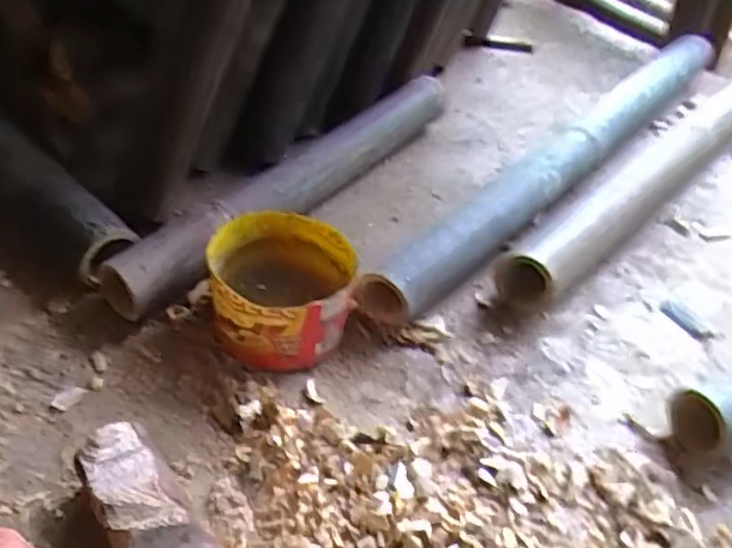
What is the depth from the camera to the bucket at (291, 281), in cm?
78.3
